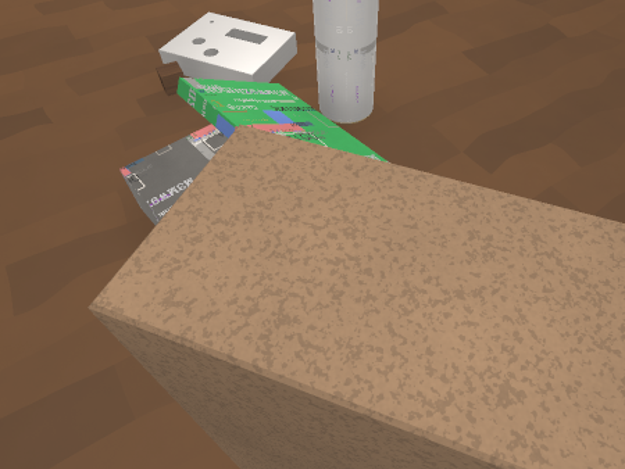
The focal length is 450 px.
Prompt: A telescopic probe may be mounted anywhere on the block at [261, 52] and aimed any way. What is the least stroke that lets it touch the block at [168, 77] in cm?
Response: 0.7

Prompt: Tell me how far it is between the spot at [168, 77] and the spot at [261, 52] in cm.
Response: 9.7

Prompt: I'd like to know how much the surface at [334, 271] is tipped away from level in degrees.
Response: 0

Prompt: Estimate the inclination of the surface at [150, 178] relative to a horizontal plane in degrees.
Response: 0

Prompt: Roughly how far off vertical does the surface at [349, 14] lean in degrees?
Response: 0

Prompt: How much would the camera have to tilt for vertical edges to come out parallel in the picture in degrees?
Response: 52

